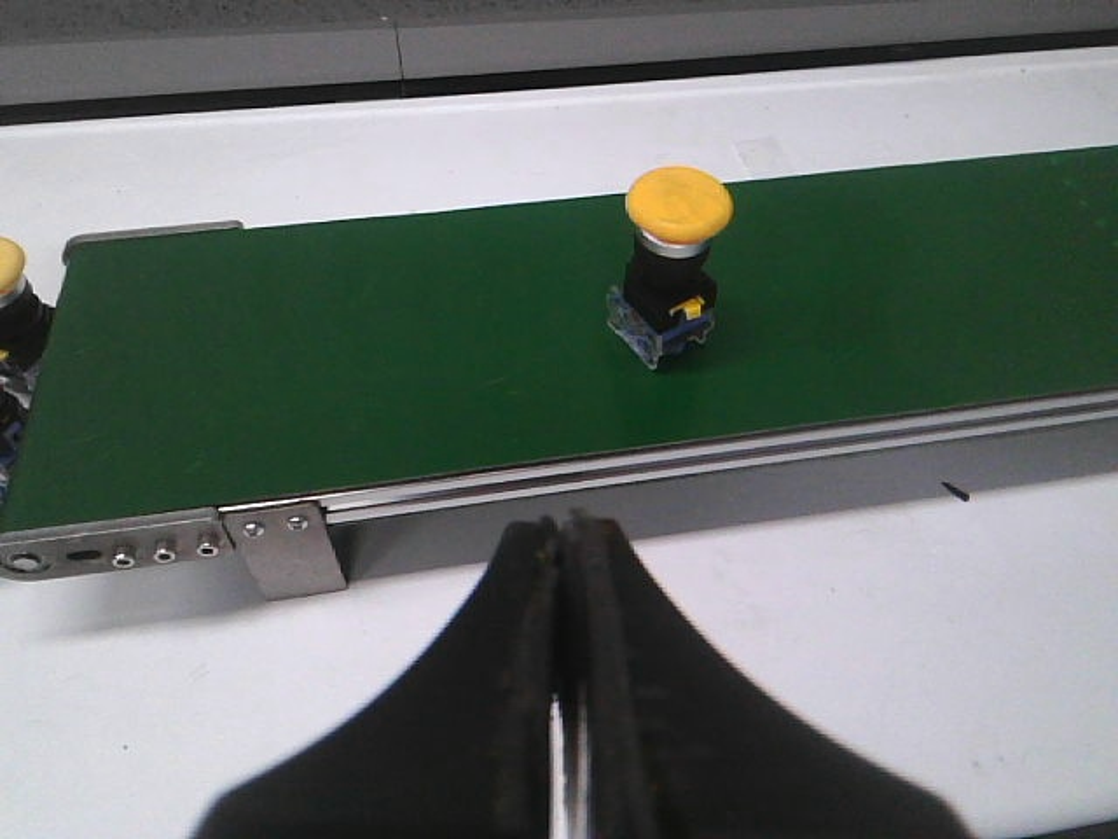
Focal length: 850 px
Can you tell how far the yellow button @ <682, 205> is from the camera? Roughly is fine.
The yellow button @ <682, 205> sits about 30 cm away.
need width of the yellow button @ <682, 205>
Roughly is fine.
The yellow button @ <682, 205>: about 4 cm.
